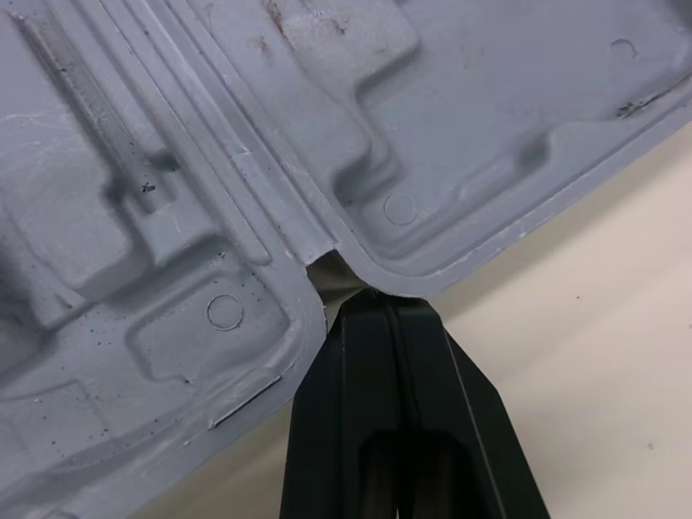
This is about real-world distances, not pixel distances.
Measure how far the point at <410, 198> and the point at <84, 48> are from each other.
7.8 centimetres

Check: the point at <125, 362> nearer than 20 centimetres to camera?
Yes

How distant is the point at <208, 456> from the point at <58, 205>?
5.8 centimetres

